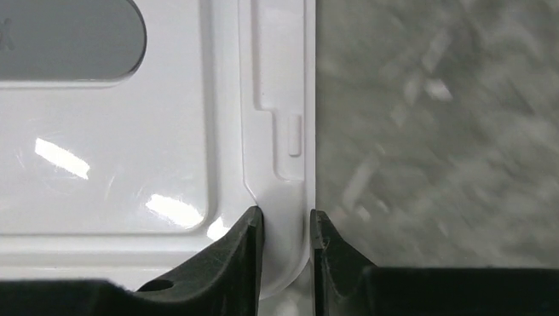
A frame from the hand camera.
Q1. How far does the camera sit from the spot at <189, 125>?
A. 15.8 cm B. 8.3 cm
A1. A. 15.8 cm

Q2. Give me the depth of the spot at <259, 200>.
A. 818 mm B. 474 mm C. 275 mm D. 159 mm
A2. D. 159 mm

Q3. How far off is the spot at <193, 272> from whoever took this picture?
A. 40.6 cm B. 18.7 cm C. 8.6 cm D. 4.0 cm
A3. C. 8.6 cm

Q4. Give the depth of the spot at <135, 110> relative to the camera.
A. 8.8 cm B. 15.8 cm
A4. B. 15.8 cm

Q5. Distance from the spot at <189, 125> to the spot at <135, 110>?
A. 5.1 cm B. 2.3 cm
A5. B. 2.3 cm

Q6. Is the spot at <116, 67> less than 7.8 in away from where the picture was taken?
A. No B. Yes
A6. B. Yes

